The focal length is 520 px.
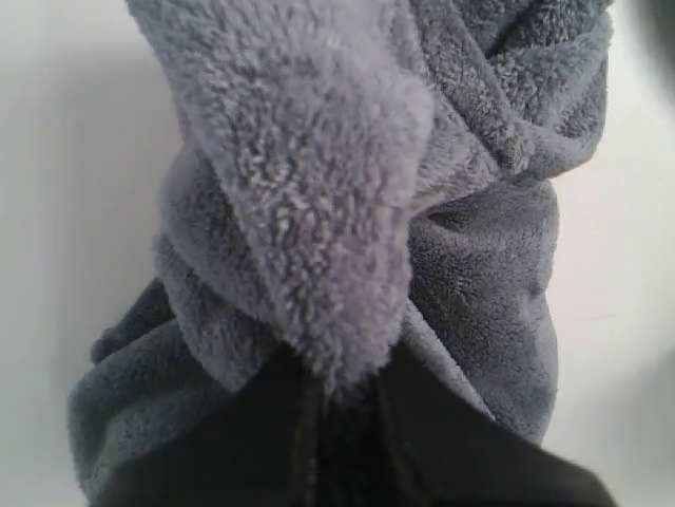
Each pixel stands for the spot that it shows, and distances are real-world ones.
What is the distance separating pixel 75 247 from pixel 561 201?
23.9 centimetres

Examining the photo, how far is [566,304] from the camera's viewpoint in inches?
10.64

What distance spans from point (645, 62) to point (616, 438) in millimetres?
198

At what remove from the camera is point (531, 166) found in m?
0.198

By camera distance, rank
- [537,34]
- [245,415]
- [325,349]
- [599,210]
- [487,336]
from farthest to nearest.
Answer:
[599,210] > [487,336] > [537,34] > [325,349] > [245,415]

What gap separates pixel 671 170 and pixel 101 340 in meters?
0.290

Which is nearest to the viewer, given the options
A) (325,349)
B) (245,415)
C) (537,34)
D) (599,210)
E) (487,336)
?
(245,415)

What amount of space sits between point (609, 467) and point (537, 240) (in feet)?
0.528

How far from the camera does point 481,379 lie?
232mm

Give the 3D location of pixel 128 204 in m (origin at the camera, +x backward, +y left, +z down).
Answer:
(-0.249, 0.099, -0.012)

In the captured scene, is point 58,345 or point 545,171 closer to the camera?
point 545,171

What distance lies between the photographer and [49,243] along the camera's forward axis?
251 mm

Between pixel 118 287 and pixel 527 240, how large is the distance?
19.3cm

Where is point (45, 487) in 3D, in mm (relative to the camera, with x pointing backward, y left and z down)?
(-277, 153, 136)

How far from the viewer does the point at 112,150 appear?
244 mm

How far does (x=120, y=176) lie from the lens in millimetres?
247

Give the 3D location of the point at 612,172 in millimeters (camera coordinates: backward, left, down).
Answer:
(-257, -136, -28)

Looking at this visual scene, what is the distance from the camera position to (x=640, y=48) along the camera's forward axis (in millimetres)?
246

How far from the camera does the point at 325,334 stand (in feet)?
0.306

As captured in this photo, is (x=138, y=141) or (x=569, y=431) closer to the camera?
(x=138, y=141)

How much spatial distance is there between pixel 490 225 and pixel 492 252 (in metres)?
0.012

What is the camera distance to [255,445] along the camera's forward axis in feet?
0.207

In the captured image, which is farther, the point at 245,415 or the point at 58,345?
the point at 58,345
